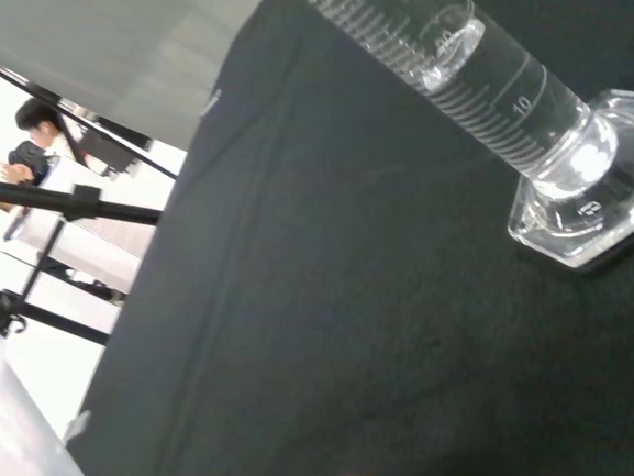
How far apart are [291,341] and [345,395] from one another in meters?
0.07

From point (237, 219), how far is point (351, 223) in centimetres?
17.3

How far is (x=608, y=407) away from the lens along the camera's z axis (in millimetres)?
167

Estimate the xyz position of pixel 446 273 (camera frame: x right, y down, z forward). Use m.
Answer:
(0.048, 0.013, 0.248)

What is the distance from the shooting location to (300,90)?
0.52 meters

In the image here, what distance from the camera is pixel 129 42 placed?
160.1 cm

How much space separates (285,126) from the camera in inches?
20.03

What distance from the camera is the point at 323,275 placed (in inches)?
12.99

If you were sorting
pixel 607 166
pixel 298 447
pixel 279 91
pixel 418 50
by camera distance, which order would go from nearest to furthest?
pixel 418 50 → pixel 607 166 → pixel 298 447 → pixel 279 91

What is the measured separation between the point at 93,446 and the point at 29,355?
159.4cm

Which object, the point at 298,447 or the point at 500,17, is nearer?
the point at 298,447

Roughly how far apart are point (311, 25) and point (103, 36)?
3.819 feet

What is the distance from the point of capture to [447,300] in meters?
0.24

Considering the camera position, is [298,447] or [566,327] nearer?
[566,327]

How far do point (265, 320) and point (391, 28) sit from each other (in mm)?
222

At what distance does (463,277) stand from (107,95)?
1.75 meters

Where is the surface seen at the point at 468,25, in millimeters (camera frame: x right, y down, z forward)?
(39, -54, 172)

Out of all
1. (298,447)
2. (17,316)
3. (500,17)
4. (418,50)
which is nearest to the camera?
(418,50)

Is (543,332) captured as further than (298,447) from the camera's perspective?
No

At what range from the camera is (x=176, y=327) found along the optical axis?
19.05 inches

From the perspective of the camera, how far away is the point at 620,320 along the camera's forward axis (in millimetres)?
176

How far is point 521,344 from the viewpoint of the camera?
0.20 metres

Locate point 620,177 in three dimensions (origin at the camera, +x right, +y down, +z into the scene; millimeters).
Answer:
(85, -17, 190)
